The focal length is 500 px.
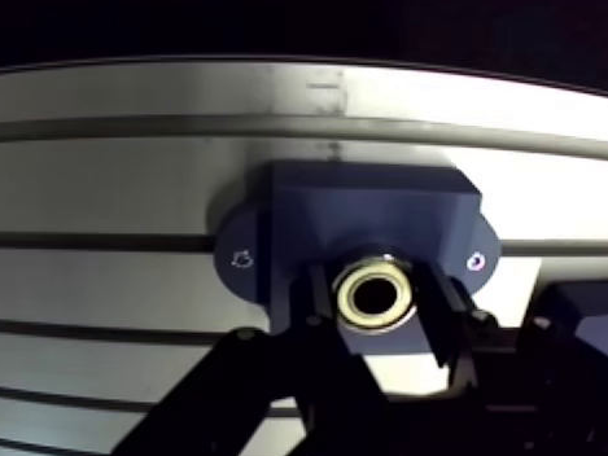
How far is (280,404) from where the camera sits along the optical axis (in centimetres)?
24.5

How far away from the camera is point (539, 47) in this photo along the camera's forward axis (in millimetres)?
177

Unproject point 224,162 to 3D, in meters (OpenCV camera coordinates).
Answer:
(-0.030, -0.025, 0.186)

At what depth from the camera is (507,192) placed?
0.199m

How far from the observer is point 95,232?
19.5cm

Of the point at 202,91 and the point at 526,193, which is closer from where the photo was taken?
the point at 202,91

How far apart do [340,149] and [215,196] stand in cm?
5.1

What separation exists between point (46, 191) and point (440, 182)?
6.16 inches

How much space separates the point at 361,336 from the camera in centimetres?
19.3

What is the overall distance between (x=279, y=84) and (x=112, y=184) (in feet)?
0.250

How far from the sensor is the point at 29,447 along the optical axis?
26.0 centimetres

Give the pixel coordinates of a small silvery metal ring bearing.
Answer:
[379,296]

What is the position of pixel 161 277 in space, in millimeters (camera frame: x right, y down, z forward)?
(-61, 21, 207)

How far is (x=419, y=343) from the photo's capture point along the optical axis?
0.199 metres

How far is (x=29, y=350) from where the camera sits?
0.727 ft

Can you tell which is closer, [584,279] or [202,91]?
[202,91]

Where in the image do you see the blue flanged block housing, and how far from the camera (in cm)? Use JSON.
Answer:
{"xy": [370, 200], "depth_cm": 17.2}

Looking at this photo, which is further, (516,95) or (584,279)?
(584,279)

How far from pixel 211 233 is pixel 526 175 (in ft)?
0.440
